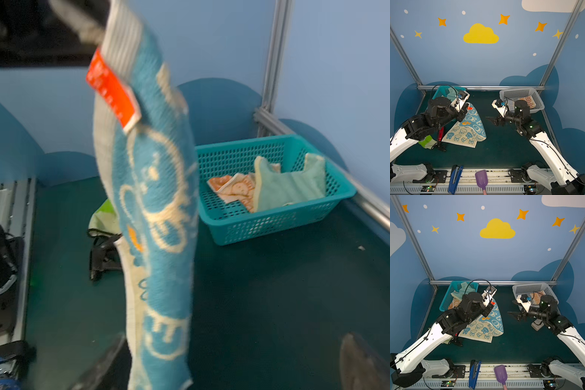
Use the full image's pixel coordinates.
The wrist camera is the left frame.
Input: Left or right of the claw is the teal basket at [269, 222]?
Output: right
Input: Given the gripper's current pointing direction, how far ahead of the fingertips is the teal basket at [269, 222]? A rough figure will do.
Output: approximately 40 cm
